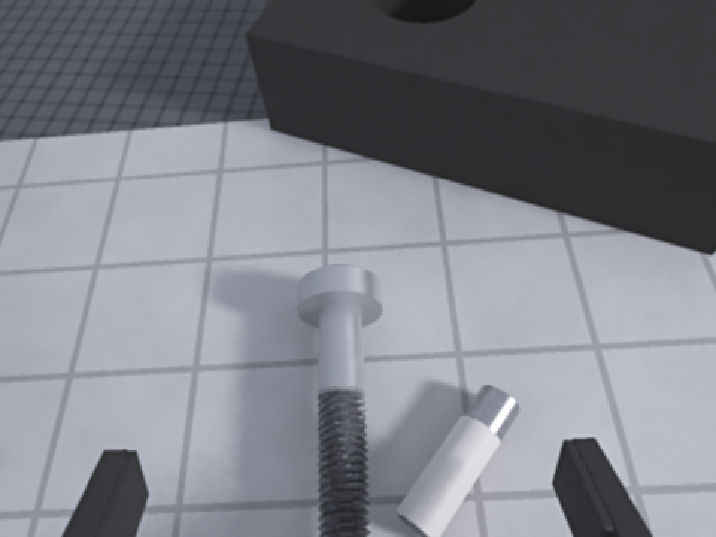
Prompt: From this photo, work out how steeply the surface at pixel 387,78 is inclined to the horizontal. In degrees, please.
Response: 90

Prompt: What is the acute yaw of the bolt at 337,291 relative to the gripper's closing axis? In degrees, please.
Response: 90

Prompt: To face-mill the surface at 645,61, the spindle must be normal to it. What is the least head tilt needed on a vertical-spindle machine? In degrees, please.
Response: 0

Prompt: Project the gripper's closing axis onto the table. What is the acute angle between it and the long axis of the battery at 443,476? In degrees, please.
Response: 50

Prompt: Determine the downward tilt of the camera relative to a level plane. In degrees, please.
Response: 58

